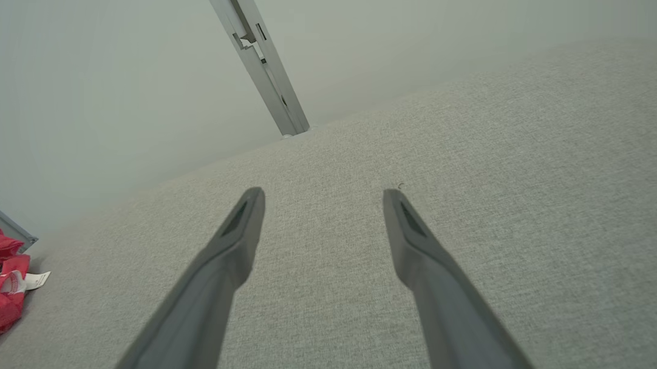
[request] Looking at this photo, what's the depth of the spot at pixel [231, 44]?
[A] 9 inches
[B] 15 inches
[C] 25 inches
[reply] C
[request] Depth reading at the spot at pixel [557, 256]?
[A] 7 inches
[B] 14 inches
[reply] A
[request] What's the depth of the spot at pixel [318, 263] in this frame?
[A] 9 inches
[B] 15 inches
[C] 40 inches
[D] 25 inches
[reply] A
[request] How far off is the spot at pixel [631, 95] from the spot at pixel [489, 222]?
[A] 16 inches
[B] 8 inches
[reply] B
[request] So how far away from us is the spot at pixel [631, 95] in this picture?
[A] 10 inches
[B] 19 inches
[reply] A
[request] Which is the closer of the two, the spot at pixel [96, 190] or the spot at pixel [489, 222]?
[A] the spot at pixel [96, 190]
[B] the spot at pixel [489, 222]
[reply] B
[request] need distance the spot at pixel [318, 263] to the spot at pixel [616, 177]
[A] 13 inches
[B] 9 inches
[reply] B
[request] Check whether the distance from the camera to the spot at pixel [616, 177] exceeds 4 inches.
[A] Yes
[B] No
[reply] A
